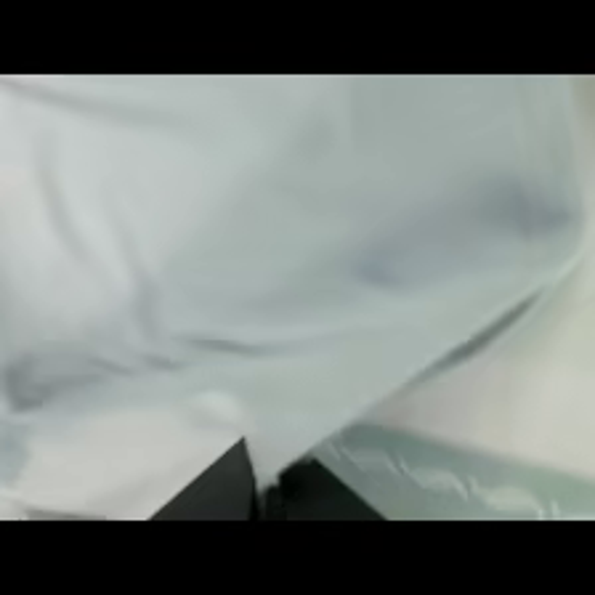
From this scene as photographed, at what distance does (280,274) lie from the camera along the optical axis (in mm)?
322

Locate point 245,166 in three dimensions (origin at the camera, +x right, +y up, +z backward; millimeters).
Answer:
(-6, 84, -312)

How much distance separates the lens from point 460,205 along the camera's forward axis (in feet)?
0.829

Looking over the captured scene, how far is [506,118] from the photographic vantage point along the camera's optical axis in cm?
23.0

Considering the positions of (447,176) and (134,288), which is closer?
(447,176)

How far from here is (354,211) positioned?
0.284 meters

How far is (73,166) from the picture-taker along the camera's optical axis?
0.401m

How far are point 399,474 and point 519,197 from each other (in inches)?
5.80

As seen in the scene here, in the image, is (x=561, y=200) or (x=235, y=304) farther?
(x=235, y=304)

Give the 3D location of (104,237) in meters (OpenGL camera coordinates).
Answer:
(-0.099, 0.060, -0.391)

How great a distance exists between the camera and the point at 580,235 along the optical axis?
0.751ft

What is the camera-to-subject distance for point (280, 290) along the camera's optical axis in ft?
1.063

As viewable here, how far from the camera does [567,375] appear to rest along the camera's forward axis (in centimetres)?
24.6

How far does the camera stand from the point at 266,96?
0.291 m

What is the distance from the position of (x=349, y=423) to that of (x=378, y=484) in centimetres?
3.5

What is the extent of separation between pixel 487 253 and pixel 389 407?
9.2 centimetres

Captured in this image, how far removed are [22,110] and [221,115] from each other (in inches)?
7.02

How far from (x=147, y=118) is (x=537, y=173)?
0.216m

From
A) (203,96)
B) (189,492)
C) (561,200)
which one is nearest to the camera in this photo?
(189,492)

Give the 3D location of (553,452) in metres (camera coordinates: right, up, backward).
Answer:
(0.125, -0.052, -0.258)

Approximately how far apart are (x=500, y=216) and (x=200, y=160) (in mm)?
162

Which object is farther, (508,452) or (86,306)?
(86,306)

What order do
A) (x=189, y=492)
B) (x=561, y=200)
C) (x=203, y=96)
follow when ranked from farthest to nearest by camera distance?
1. (x=203, y=96)
2. (x=561, y=200)
3. (x=189, y=492)
